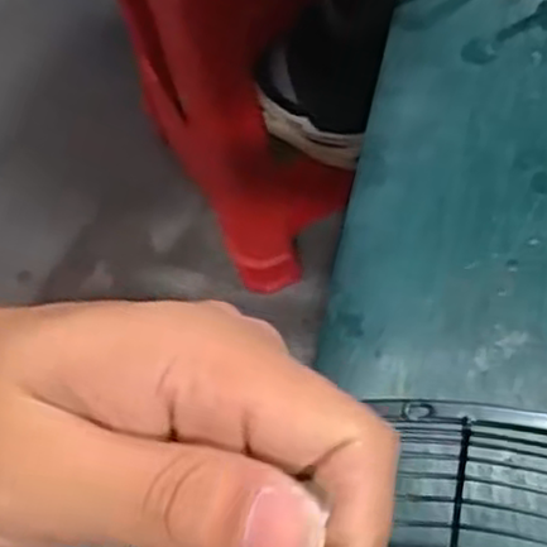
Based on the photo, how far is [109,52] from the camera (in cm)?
166.3

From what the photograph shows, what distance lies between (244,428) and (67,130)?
1743 mm

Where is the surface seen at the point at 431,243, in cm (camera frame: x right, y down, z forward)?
(7.1, -1.4, 39.0)

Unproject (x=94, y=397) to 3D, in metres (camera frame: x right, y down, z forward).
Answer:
(-0.038, 0.027, 0.195)

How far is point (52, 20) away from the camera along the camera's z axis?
1.683 metres

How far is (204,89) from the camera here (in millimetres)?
1033

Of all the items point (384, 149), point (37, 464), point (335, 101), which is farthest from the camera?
point (335, 101)

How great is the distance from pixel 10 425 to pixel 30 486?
0.045 ft

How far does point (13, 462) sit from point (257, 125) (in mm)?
879

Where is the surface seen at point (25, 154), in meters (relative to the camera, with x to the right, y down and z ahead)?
(-0.506, -0.244, 1.943)

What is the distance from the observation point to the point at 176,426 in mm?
193

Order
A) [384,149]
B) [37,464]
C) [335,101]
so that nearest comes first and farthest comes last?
[37,464]
[384,149]
[335,101]

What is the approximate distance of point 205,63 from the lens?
979mm

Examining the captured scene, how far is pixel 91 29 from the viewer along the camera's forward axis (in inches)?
64.81

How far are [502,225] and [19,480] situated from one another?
0.261m

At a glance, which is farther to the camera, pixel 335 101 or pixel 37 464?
pixel 335 101

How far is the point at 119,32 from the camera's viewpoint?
1604 mm

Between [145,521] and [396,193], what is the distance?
0.828ft

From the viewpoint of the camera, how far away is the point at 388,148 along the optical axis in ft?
1.372

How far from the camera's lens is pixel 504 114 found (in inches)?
16.58

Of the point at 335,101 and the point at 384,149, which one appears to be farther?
the point at 335,101

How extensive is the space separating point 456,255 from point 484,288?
0.78 inches
